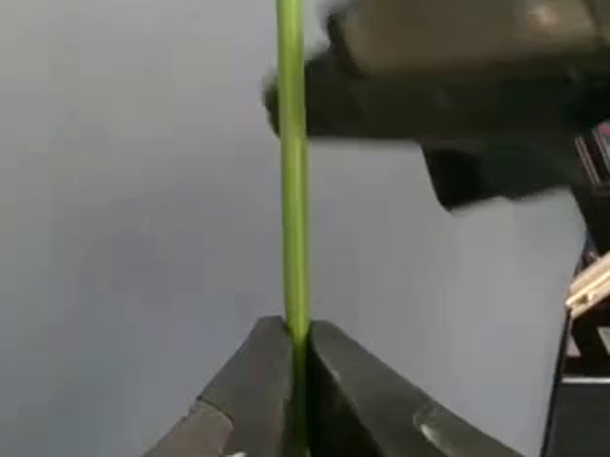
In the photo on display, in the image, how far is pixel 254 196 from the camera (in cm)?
25.9

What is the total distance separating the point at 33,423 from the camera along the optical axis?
6.70 inches

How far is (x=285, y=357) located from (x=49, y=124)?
13.6cm

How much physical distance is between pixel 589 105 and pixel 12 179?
0.149 metres

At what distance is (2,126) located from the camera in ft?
0.581

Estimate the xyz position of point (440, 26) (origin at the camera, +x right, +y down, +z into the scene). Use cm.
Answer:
(2.0, -3.1, 9.8)

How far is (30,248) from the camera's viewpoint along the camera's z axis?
178 mm

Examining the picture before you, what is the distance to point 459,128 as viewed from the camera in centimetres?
10.7

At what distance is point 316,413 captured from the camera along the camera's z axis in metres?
0.091

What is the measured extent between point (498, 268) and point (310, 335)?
36.6cm

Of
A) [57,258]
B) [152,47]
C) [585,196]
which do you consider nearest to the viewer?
[57,258]

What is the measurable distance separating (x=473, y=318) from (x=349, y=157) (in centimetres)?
14.6

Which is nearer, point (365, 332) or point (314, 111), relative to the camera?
point (314, 111)

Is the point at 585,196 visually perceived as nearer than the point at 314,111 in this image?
No

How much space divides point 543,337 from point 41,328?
40.3cm

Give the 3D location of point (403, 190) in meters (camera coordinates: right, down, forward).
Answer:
(0.054, -0.021, 0.356)

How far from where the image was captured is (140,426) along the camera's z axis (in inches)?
7.80

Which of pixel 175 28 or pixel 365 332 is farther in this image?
pixel 365 332

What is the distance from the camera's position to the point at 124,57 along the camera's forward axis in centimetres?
21.7

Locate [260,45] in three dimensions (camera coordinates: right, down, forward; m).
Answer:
(-0.020, -0.080, 0.277)

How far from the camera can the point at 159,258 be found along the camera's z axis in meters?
0.215

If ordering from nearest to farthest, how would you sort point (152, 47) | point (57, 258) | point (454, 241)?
point (57, 258) < point (152, 47) < point (454, 241)

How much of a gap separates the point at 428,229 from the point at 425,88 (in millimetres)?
278
